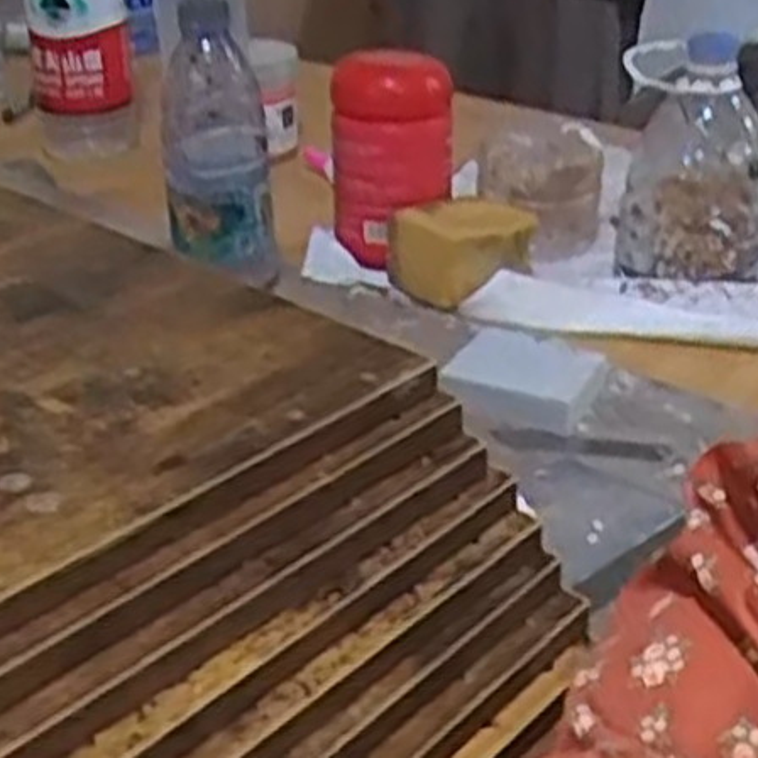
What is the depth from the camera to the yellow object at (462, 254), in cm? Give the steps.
Edges: (388, 230), (537, 229)
Real span across the view ≈ 9.9 cm
Span in the image = sqrt((537 - 388)^2 + (230 - 229)^2) = 149 px
Focal length ≈ 1320 px
Depth = focal length * real span / span in the image = 1320 * 9.9 / 149 = 87.7 cm
